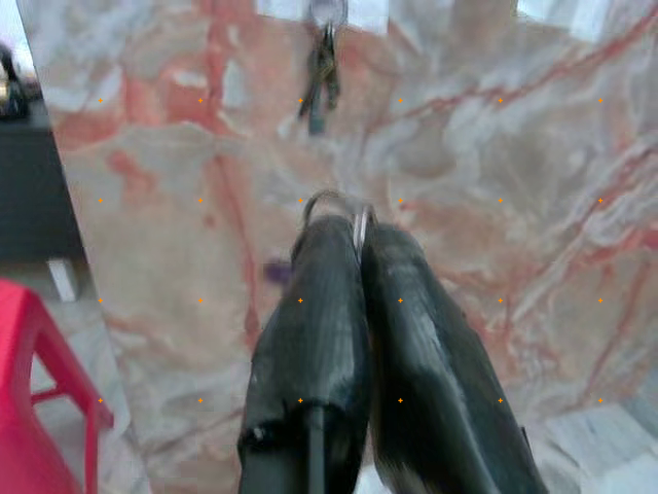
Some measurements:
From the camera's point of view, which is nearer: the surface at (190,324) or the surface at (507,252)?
surface at (190,324)
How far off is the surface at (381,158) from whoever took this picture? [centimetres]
38.7
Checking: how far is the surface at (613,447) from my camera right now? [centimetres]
97.6
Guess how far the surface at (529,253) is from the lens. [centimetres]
51.3
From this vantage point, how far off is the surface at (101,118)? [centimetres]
30.6
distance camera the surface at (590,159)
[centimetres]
46.5
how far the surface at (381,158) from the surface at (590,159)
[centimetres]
25.9
